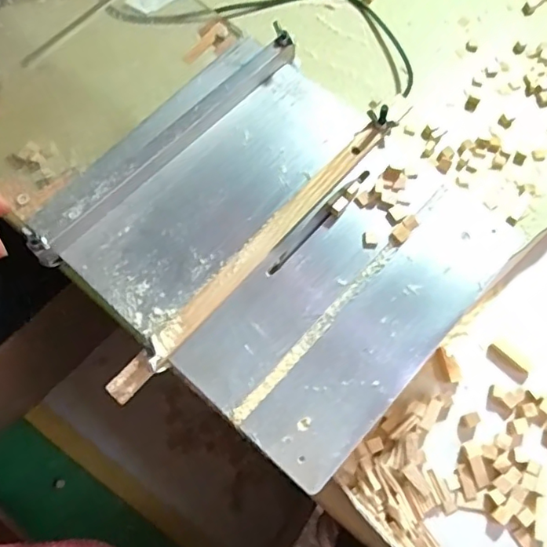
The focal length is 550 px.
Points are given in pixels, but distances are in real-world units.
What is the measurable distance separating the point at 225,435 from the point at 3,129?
439mm

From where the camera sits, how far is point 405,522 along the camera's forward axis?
377 mm

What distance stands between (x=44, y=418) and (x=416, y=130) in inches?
21.29

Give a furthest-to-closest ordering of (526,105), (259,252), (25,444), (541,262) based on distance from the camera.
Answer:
(25,444) → (526,105) → (541,262) → (259,252)

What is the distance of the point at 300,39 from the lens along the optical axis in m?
0.54

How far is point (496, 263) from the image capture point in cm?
36.9

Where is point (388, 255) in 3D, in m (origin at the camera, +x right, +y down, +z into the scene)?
(0.078, -0.012, 0.371)

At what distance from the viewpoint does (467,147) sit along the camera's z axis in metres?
0.50

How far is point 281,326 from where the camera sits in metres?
0.35

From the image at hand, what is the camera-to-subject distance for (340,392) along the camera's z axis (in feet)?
1.11

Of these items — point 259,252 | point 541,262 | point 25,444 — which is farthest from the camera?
point 25,444

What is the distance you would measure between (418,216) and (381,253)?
4.0cm

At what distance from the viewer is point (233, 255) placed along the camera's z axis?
36.9 centimetres

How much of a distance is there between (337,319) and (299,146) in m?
0.13

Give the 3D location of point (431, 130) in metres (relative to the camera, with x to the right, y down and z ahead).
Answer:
(0.145, -0.131, 0.501)

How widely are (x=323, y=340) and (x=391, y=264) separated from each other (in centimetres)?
7.1

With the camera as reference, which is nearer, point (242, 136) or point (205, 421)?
point (242, 136)

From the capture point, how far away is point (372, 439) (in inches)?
15.87

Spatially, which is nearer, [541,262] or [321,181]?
[321,181]

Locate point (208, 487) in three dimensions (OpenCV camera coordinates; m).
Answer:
(-0.082, 0.270, 0.687)

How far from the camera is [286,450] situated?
1.075ft

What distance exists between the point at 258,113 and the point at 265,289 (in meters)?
0.14

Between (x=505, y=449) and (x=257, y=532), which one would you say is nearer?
(x=505, y=449)
